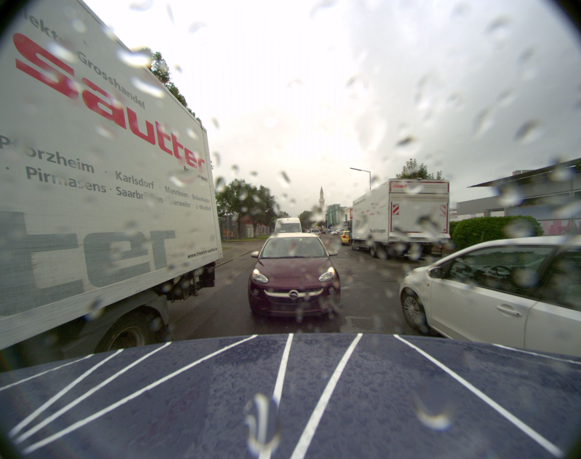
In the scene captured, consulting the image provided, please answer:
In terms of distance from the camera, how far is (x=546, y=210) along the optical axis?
13.5 metres

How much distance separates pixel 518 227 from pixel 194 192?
14032 millimetres

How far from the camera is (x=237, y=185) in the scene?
97.0 feet

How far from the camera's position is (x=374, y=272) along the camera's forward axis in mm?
7885

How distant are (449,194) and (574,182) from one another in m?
10.6

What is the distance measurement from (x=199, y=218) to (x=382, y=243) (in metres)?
8.35

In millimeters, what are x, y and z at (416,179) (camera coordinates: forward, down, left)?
(17461, -4459, -10695)

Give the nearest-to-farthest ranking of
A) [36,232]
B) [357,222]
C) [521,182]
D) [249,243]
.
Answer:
[36,232] < [357,222] < [521,182] < [249,243]

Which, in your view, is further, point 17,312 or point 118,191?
point 118,191

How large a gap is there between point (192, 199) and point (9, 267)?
7.77ft

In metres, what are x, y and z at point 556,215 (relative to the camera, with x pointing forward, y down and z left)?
(12.91, -1.04, -16.78)

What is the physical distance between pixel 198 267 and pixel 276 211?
123ft

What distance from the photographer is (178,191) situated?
3059 mm

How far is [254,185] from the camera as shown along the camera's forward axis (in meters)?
31.1

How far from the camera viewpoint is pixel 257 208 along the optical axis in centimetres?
2935

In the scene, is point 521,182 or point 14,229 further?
point 521,182

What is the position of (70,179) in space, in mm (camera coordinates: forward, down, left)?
(1597, -406, 1728)

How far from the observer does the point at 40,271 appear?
134 cm

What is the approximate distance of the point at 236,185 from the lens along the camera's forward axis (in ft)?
96.8

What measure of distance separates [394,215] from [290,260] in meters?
6.00

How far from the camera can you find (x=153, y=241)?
240 cm

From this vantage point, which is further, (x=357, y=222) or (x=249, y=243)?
(x=249, y=243)

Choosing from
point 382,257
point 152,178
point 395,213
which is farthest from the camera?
point 382,257
